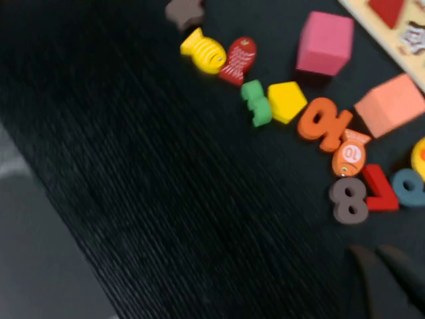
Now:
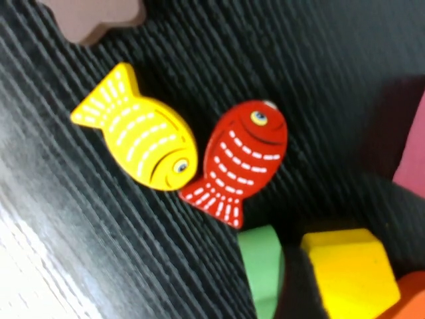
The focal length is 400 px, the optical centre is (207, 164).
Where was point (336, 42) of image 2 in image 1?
[268, 24]
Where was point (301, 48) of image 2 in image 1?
[257, 26]
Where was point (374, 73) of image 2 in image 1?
[283, 33]
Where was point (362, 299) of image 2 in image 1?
[290, 98]
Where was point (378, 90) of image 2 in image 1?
[286, 38]
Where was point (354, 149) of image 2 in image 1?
[281, 58]
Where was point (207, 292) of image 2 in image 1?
on the gripper
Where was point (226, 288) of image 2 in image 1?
on the gripper
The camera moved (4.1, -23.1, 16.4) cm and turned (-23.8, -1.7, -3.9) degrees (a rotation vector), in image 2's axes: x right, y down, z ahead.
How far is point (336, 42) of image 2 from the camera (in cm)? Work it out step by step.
Same point in image 1: (268, 24)
Lens distortion: small
With the camera's turn undone = (268, 24) rotated by (23.8, 1.7, 3.9) degrees = (319, -205)
Disparity in y = -205 − 42 = -247 px
Pixels from centre = -205 − 164 = -369 px
Depth = (focal length × move down − pixels from centre × move ahead) ÷ disparity = (400 × (-23.1) − (-369) × 16.4) ÷ (-247) = (-9240 − (-6051.6)) ÷ (-247) = -3188.4 ÷ (-247) = 12.9 cm
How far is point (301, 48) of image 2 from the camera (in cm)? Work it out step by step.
Same point in image 1: (257, 26)
Lens distortion: small
With the camera's turn undone = (257, 26) rotated by (23.8, 1.7, 3.9) degrees = (304, -202)
Disparity in y = -202 − 48 = -250 px
Pixels from centre = -202 − 164 = -366 px
Depth = (focal length × move down − pixels from centre × move ahead) ÷ disparity = (400 × (-23.1) − (-366) × 16.4) ÷ (-250) = (-9240 − (-6002.4)) ÷ (-250) = -3237.6 ÷ (-250) = 13.0 cm
